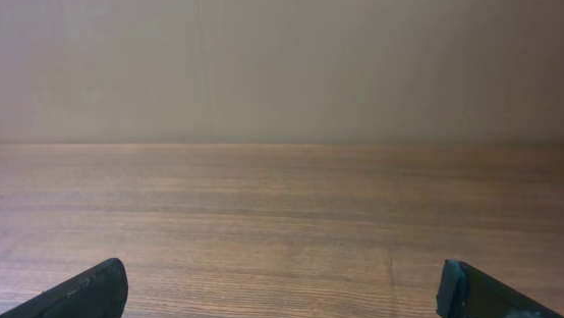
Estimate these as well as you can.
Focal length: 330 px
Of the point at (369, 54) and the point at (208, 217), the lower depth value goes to the point at (208, 217).
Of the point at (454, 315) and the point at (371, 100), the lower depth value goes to the point at (454, 315).
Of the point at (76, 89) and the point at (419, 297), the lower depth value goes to the point at (419, 297).
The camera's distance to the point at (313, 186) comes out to 492 millimeters.
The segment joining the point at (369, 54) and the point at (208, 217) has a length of 373 millimeters.
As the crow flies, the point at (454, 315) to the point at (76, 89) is 735 millimeters.
